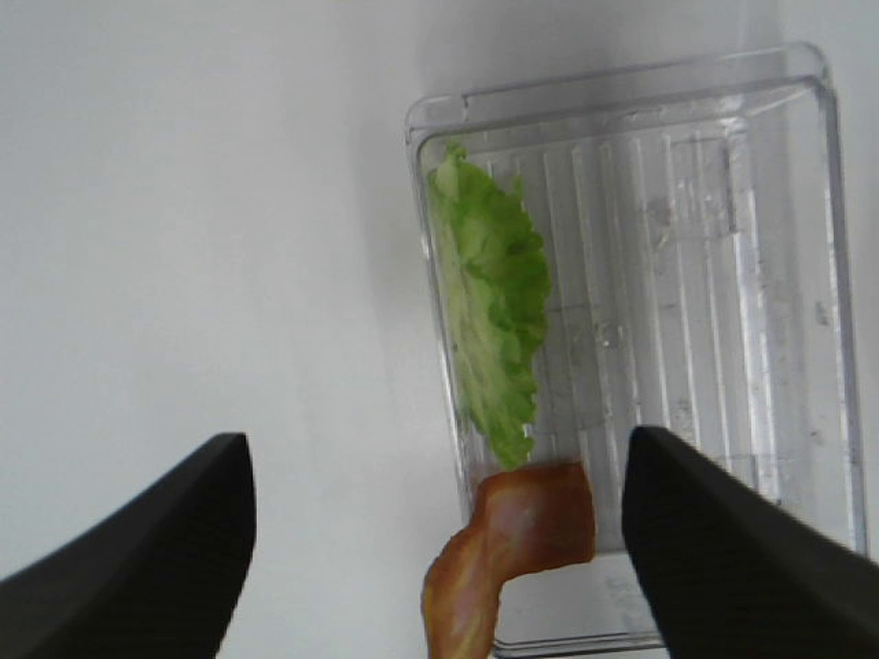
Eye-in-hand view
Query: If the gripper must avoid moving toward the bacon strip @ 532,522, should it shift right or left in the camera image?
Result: Left
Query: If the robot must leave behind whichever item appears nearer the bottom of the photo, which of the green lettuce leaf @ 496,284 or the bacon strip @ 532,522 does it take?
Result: The green lettuce leaf
